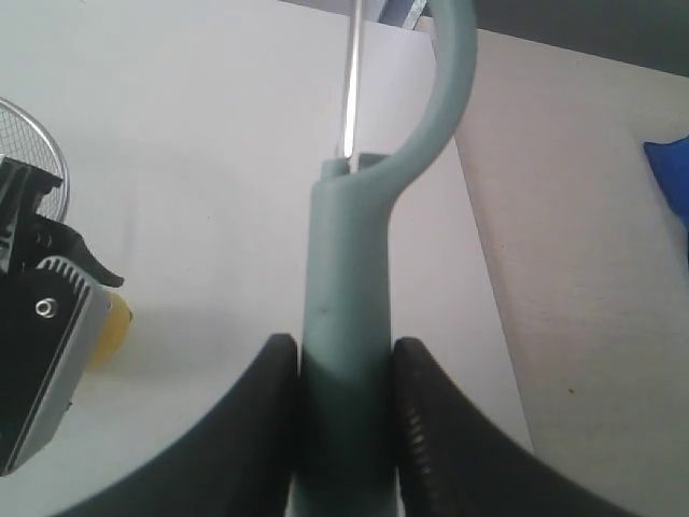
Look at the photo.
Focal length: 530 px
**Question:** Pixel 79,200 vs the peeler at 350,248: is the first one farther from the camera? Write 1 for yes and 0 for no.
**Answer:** 1

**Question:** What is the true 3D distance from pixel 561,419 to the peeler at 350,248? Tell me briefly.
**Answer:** Approximately 47.5 centimetres.

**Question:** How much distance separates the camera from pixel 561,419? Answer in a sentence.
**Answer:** It's roughly 50.0 centimetres from the lens.

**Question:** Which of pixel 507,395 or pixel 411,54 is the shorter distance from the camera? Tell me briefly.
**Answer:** Pixel 507,395, it seems.

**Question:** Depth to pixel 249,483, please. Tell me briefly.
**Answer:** Maybe 6.9 centimetres.

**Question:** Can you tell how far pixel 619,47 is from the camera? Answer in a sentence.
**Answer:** It's 96.7 centimetres away.

